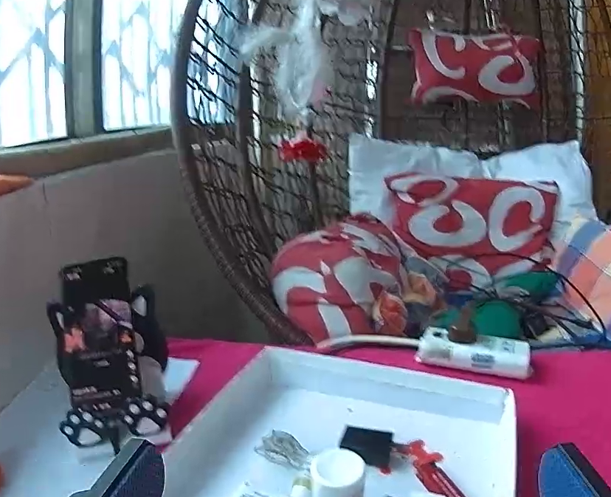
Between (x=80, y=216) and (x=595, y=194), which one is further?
(x=595, y=194)

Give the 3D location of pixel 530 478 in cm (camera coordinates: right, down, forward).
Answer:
(18.3, 18.3, 30.3)

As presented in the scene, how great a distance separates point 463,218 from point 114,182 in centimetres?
65.5

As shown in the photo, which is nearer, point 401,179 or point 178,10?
point 401,179

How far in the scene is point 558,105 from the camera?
0.974 m

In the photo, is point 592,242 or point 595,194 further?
point 595,194

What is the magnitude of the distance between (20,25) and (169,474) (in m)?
0.811

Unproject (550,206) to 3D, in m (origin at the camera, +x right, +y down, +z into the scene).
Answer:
(0.517, -0.106, 0.872)

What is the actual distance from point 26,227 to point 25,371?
0.566ft

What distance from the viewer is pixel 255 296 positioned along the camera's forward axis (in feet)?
1.878

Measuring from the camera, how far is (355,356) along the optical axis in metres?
0.516

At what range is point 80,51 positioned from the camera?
701mm

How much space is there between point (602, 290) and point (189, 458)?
0.632 metres

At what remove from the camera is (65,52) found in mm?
702

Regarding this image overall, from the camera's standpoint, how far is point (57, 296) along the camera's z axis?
537 millimetres

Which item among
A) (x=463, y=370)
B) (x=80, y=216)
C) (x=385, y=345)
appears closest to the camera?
(x=463, y=370)

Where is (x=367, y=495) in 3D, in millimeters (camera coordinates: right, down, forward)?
(44, 186, 305)

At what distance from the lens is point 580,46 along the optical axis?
91.0cm

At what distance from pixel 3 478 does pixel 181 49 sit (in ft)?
1.786

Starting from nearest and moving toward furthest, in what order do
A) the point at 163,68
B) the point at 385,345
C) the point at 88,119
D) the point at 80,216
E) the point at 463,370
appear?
the point at 463,370, the point at 385,345, the point at 80,216, the point at 88,119, the point at 163,68

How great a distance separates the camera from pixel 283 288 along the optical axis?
600 millimetres

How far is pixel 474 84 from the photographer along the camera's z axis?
93.8cm

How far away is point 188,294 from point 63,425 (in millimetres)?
572
